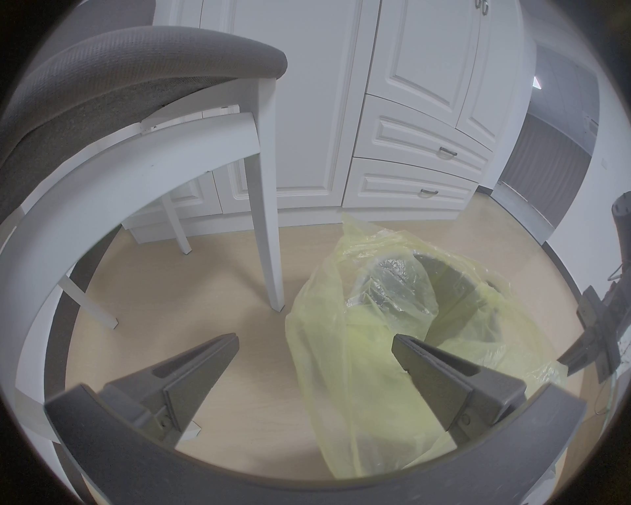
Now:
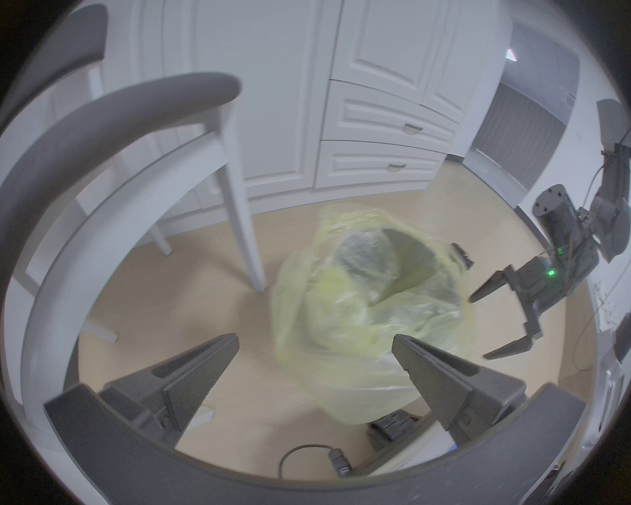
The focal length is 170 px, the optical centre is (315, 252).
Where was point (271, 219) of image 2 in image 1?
[296, 234]
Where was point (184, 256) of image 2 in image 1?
[201, 259]
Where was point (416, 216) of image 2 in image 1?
[446, 246]
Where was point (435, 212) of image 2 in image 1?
[465, 243]
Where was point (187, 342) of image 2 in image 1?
[187, 348]
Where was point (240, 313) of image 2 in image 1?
[248, 327]
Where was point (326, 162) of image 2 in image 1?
[358, 182]
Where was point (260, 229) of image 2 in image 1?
[283, 243]
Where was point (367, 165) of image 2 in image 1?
[399, 189]
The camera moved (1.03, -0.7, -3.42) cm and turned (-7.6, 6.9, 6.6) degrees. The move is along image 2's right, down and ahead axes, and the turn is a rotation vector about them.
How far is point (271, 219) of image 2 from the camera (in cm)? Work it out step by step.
In image 1: (296, 234)
Lens distortion: small
Without the rotation = (296, 234) rotated by (7.6, -6.9, -6.6) degrees = (271, 214)
Shift in y = 214 - 219 = -5 px, too small to triangulate
Estimated depth: about 61.3 cm
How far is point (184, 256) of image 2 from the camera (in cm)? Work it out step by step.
In image 1: (201, 259)
Lens distortion: too large to triangulate
Estimated depth: about 47.1 cm
